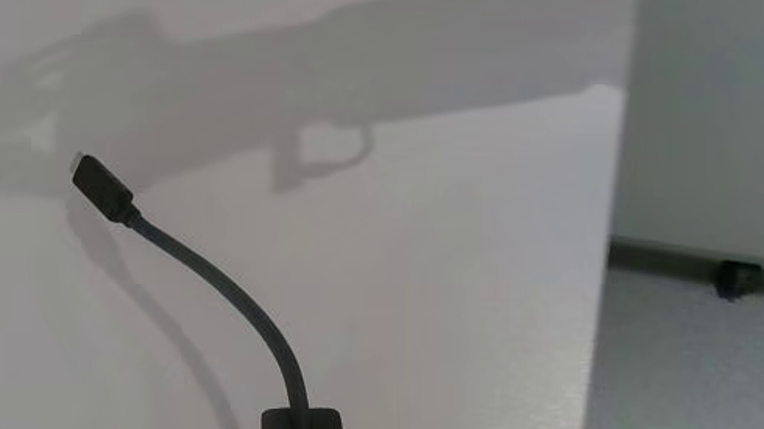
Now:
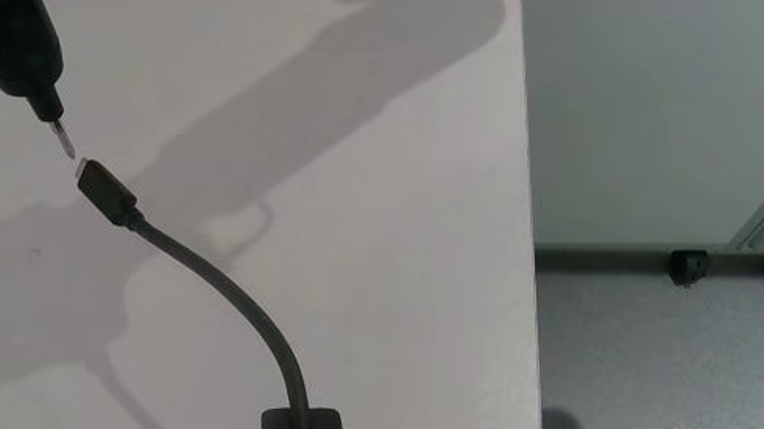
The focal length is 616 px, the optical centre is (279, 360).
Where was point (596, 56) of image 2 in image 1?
[690, 33]
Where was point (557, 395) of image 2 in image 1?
hidden
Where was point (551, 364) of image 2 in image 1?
hidden
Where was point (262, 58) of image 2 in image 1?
out of view
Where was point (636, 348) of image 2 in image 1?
[663, 358]
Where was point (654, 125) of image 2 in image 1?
[736, 121]
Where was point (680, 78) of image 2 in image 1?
out of view
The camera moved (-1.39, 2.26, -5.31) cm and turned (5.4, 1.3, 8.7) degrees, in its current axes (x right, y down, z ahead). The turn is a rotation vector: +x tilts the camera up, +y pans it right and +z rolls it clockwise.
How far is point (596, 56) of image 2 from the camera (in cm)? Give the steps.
Match in image 1: (690, 33)
Lens distortion: small
Without the rotation = (690, 33) rotated by (-5.4, -1.3, -8.7) degrees = (605, 55)
Shift in x = 605 - 596 = 9 px, too small to triangulate
Estimated depth ≈ 93.5 cm
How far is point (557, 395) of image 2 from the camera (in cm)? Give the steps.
Match in image 1: hidden, so can't triangulate
Estimated depth ≈ 131.6 cm
